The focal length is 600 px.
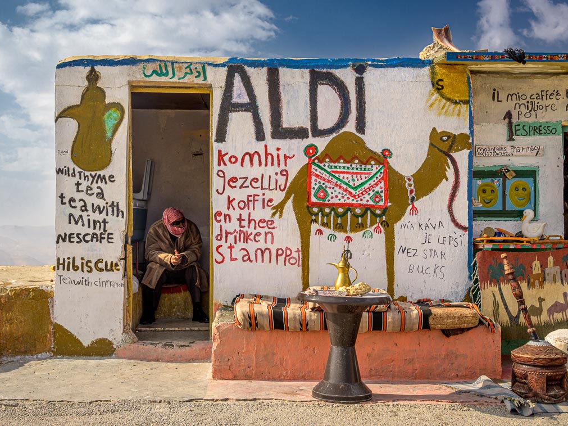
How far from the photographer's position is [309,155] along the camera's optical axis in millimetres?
6869

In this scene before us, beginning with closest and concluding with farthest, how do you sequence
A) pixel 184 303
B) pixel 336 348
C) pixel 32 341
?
pixel 336 348 → pixel 32 341 → pixel 184 303

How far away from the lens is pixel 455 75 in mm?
7018

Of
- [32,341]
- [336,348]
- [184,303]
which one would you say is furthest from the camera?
[184,303]

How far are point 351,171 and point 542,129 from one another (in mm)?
2730

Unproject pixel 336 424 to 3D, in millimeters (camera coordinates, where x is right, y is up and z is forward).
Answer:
(421, -1686, 4792)

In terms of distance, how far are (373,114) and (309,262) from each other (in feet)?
6.12

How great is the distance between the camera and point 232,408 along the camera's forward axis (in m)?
5.14

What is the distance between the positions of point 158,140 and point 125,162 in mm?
2794

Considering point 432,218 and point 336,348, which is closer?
point 336,348

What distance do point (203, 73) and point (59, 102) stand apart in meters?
1.65

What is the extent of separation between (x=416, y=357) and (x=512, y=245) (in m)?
1.83

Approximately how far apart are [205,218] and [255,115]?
3036mm

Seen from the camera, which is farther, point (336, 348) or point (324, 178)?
point (324, 178)

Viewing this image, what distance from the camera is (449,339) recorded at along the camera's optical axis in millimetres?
6258

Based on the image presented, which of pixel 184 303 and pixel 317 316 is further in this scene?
pixel 184 303

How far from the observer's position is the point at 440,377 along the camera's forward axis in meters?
6.26

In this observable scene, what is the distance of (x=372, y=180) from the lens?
6.90 meters

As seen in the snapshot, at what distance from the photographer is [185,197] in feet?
31.3

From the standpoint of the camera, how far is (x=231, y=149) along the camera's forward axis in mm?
6832

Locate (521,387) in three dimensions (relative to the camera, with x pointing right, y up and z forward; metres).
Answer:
(2.19, -1.61, 5.55)

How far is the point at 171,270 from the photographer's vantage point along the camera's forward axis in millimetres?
7982

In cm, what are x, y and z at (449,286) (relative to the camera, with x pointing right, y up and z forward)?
(191, -85, 696)
